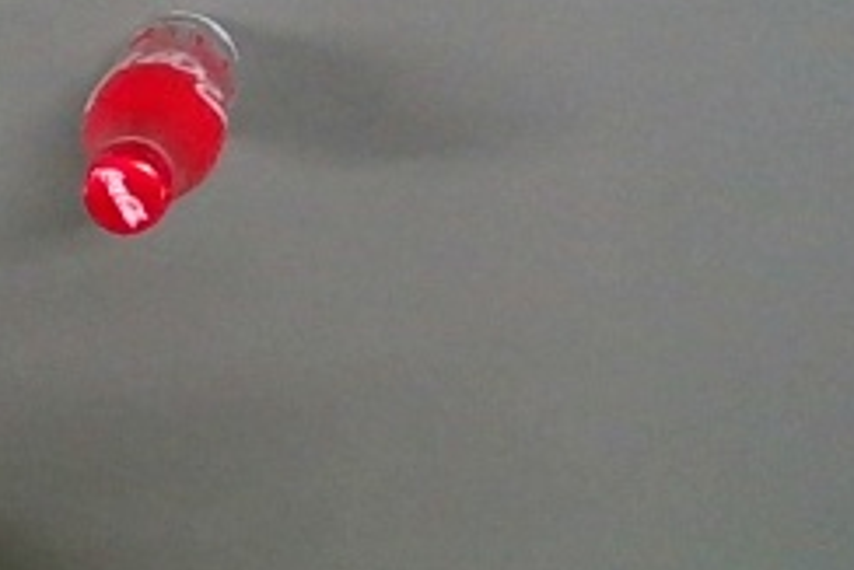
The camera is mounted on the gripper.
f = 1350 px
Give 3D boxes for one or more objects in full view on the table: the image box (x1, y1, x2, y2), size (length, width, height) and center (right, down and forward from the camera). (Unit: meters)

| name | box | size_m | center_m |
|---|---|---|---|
| red bottle | [84, 14, 234, 234] | [0.046, 0.042, 0.182] | [-0.098, -0.071, 0.499] |

